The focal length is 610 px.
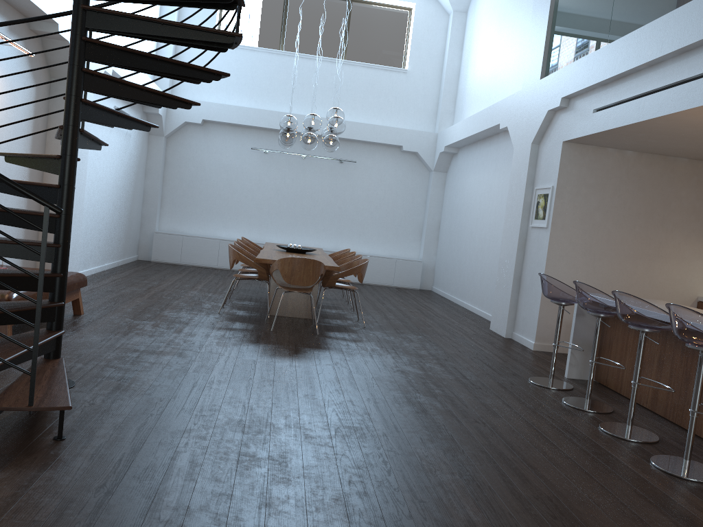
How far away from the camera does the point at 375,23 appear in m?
13.2

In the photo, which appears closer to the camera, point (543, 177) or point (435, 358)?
point (435, 358)

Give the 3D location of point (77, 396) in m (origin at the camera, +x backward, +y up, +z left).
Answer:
(-3.82, -0.83, 1.71)

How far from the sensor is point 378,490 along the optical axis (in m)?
2.97

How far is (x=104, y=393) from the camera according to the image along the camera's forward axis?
3.93 m

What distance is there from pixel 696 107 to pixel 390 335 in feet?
12.7

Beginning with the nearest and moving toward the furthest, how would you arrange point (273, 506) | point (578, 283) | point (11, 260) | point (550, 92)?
point (273, 506) < point (578, 283) < point (11, 260) < point (550, 92)

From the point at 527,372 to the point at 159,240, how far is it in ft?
28.2

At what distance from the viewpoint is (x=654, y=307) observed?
13.4ft

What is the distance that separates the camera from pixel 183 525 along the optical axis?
2.43m

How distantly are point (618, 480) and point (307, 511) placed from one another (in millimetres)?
1887

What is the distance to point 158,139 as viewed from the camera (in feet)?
40.4

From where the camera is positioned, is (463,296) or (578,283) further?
(463,296)

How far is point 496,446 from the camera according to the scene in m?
3.79

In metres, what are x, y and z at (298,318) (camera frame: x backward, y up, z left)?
(-7.61, -0.69, 0.67)

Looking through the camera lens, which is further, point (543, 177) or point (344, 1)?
point (344, 1)

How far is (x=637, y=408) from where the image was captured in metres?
5.12

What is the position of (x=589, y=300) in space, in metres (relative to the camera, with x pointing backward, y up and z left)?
(-4.84, -0.30, -1.89)

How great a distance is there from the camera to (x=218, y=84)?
41.5 ft

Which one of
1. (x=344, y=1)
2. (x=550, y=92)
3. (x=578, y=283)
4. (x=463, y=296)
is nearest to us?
(x=578, y=283)

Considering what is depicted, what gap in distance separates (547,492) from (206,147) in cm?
1097

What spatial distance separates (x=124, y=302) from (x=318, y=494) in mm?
5220

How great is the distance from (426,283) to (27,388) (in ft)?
34.2
